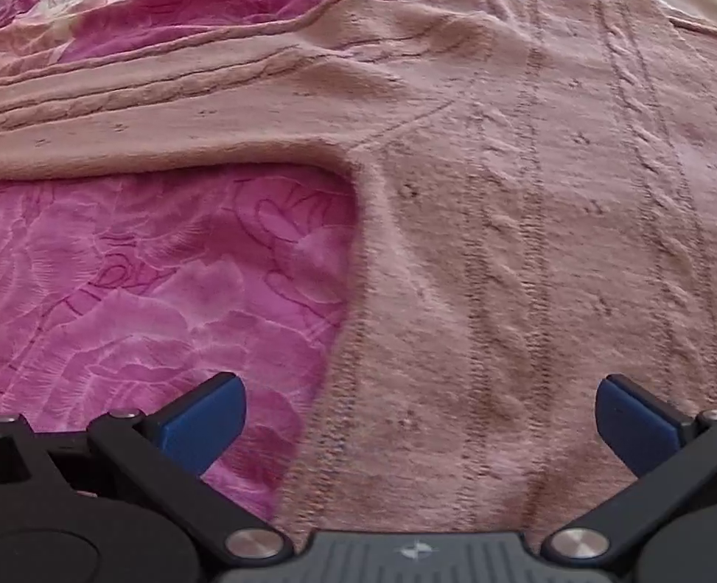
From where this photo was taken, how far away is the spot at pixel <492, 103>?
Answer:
10.1 in
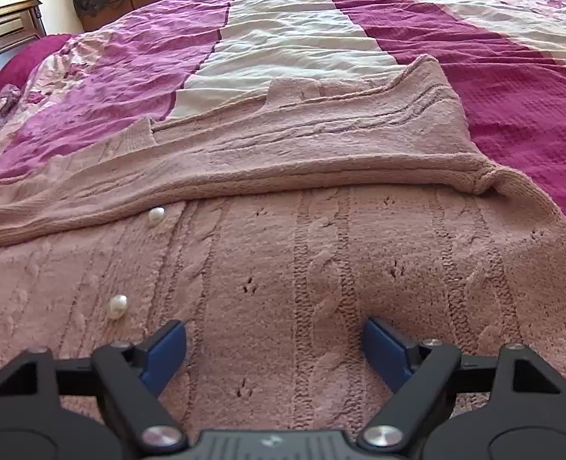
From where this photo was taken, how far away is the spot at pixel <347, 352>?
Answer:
5.4 in
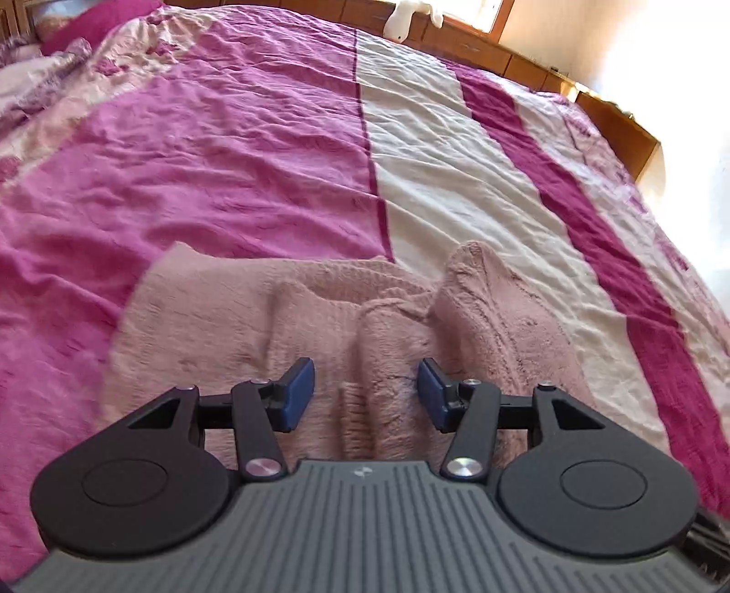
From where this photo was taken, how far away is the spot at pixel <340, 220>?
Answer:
11.8 in
